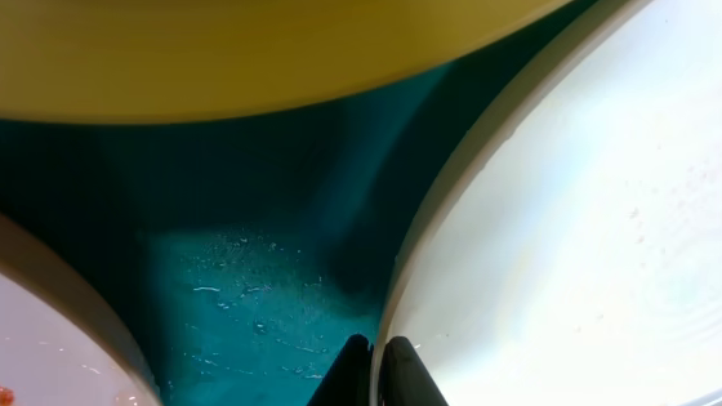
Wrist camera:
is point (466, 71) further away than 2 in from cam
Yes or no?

yes

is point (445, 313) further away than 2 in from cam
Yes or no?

yes

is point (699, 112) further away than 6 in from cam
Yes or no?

no

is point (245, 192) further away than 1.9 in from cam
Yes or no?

yes

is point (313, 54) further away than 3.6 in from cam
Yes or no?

no

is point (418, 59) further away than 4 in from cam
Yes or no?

no

